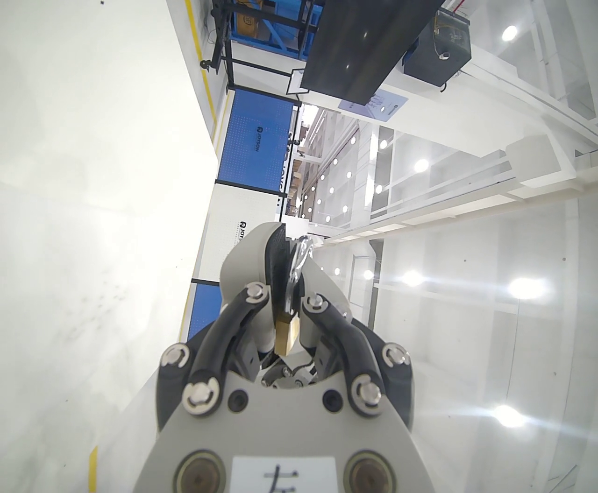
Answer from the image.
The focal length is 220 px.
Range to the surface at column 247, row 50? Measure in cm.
Depth: 256.6 centimetres.
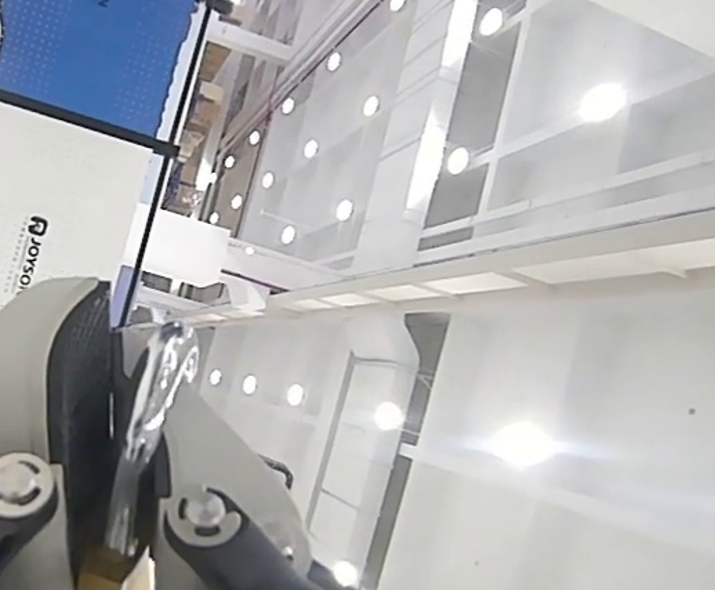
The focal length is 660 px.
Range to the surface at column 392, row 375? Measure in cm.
Depth: 1008.7 centimetres.
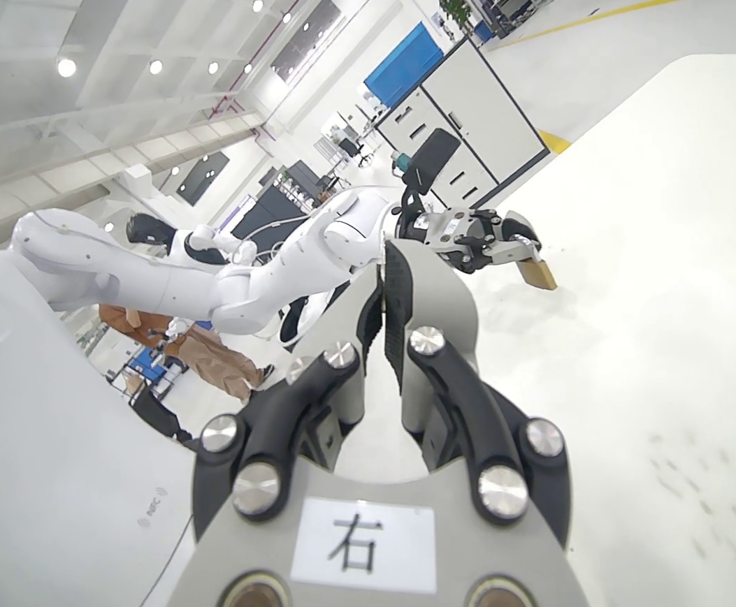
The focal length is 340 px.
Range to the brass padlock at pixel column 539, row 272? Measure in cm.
Depth: 36.9 centimetres.
